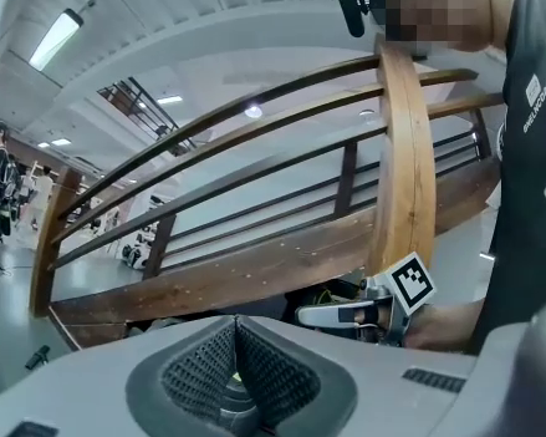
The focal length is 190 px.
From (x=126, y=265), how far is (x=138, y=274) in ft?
1.569

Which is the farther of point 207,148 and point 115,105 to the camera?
point 115,105

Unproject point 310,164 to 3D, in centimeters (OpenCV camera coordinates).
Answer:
(48.1, -67.6, 237.3)

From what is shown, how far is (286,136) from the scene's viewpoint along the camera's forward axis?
105.35 inches

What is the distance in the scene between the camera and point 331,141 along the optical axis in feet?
2.301

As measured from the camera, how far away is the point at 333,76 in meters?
0.839

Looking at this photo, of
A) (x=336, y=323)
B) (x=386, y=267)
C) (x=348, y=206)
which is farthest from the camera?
(x=348, y=206)

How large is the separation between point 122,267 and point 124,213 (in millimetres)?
1553

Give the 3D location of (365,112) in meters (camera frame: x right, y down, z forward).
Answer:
(1.548, -1.706, 2.806)

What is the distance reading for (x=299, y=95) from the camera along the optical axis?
285.2 centimetres

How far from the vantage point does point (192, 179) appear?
8.990ft

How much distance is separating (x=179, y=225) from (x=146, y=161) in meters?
1.757

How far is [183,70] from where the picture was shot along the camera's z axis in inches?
118.34

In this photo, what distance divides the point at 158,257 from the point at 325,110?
2.603 meters

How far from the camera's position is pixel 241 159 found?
2.671 m

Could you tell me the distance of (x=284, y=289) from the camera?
68.0 cm

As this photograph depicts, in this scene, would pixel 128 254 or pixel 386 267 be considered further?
pixel 128 254

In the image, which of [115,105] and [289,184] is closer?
[289,184]

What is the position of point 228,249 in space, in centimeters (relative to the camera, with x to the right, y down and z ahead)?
(-53.8, 38.0, 220.9)

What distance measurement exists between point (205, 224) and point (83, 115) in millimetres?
3103

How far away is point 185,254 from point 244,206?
3.381 feet

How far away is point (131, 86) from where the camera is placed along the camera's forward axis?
315.2 centimetres

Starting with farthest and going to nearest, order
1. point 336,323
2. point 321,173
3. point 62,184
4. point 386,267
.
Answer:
1. point 321,173
2. point 62,184
3. point 386,267
4. point 336,323
